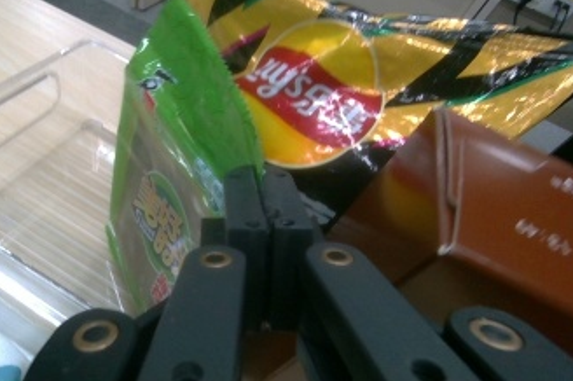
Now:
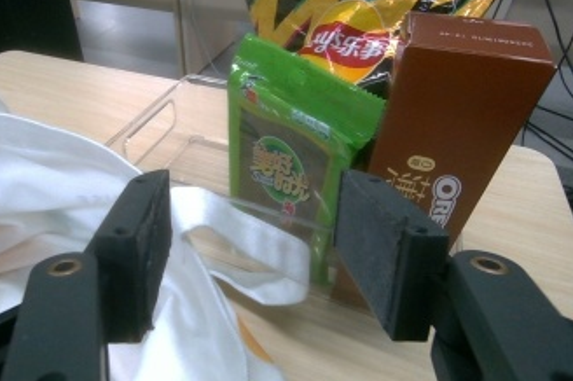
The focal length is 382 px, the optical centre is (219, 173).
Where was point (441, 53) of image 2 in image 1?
[515, 296]
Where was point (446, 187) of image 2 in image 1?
out of view
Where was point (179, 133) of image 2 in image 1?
[71, 110]
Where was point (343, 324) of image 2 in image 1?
out of view
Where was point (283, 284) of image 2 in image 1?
out of view
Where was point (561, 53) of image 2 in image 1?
hidden
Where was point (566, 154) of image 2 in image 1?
hidden
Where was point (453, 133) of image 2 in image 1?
out of view
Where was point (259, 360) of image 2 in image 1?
out of view
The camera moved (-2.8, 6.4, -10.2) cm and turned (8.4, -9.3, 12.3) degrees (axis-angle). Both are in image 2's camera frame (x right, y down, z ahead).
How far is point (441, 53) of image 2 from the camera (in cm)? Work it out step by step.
Match in image 1: (515, 296)
Lens distortion: small
With the camera's turn undone = (515, 296) rotated by (-8.4, 9.3, -12.3) degrees = (683, 298)
Shift in y = 298 - 53 = 245 px
Pixels from centre = 298 - 173 = 125 px
Depth = (focal length * move down - pixels from centre * move ahead) / shift = (382 * 6.4 - 125 * (-10.2)) / 245 = (2444.8 - (-1275)) / 245 = 3719.8 / 245 = 15.2 cm
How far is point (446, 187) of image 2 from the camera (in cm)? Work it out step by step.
Match in image 1: out of view, so can't triangulate
Depth by eye: about 18.4 cm
